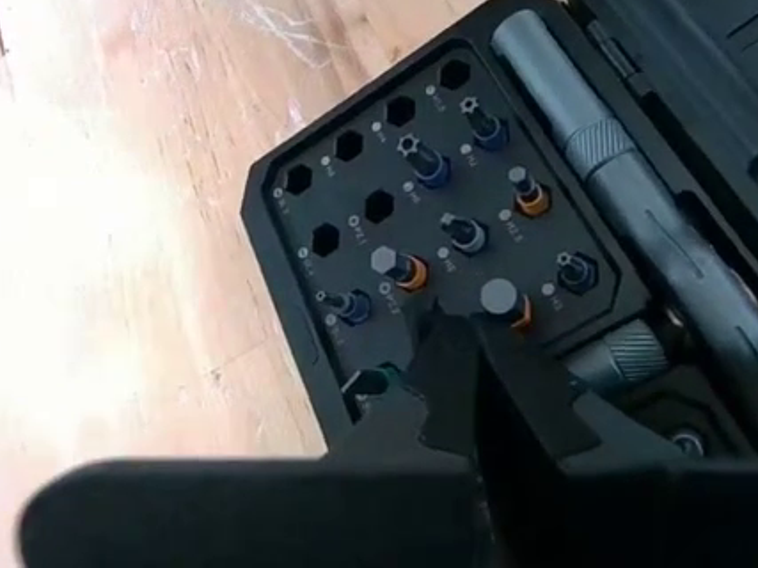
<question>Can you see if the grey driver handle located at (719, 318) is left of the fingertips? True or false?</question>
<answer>False</answer>
